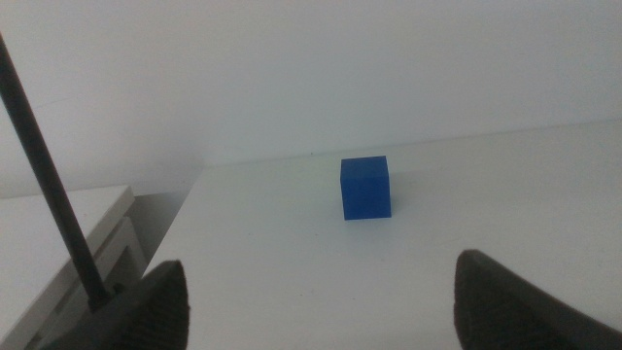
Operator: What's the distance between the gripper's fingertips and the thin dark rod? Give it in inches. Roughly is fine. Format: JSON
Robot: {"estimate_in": 15}
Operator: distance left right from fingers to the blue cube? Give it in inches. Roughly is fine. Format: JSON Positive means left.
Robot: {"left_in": -2}
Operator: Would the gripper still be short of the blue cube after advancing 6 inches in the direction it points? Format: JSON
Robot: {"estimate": true}
